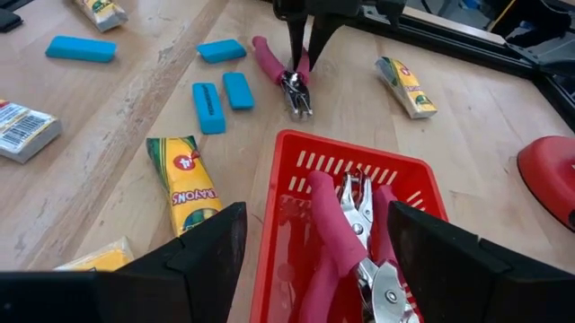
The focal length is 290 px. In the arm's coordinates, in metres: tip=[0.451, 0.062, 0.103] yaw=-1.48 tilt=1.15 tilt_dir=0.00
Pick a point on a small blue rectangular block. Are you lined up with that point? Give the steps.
Small blue rectangular block: pixel (204, 92)
Going straight down, the gripper lands at: (271, 302)
Error right in the picture ≈ -0.076 m
Error up in the picture ≈ 0.173 m
Picture right, in the arm's axes = (cos(yaw), sin(yaw)) = (cos(-1.48), sin(-1.48)) = (0.091, -0.996)
Picture up, in the arm's axes = (-sin(yaw), cos(yaw)) = (0.996, 0.091)
Move = error right * picture right + error up * picture up = -0.076 * (0.091, -0.996) + 0.173 * (0.996, 0.091) = (0.165, 0.091) m
Target = tip + move = (0.451, 0.062) + (0.165, 0.091) = (0.616, 0.153) m
Length of the move = sqrt(0.165^2 + 0.091^2) = 0.188 m
Lined up (within 0.02 m)? 0.188 >= 0.02, so no
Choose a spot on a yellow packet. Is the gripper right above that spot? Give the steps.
Yellow packet: pixel (172, 152)
Going straight down, the gripper lands at: (271, 302)
Error right in the picture ≈ -0.080 m
Error up in the picture ≈ 0.088 m
Picture right, in the arm's axes = (cos(yaw), sin(yaw)) = (cos(-1.48), sin(-1.48)) = (0.091, -0.996)
Picture up, in the arm's axes = (-sin(yaw), cos(yaw)) = (0.996, 0.091)
Move = error right * picture right + error up * picture up = -0.080 * (0.091, -0.996) + 0.088 * (0.996, 0.091) = (0.080, 0.088) m
Target = tip + move = (0.451, 0.062) + (0.080, 0.088) = (0.531, 0.150) m
Length of the move = sqrt(0.080^2 + 0.088^2) = 0.119 m
Lined up (within 0.02 m)? 0.119 >= 0.02, so no
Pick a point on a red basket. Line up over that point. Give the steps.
Red basket: pixel (306, 152)
Going straight down, the gripper lands at: (271, 302)
Error right in the picture ≈ 0.013 m
Error up in the picture ≈ 0.085 m
Picture right, in the arm's axes = (cos(yaw), sin(yaw)) = (cos(-1.48), sin(-1.48)) = (0.091, -0.996)
Picture up, in the arm's axes = (-sin(yaw), cos(yaw)) = (0.996, 0.091)
Move = error right * picture right + error up * picture up = 0.013 * (0.091, -0.996) + 0.085 * (0.996, 0.091) = (0.086, -0.005) m
Target = tip + move = (0.451, 0.062) + (0.086, -0.005) = (0.537, 0.057) m
Length of the move = sqrt(0.086^2 + (-0.005)^2) = 0.086 m
Lined up to begin with (within 0.02 m)? 0.086 >= 0.02, so no
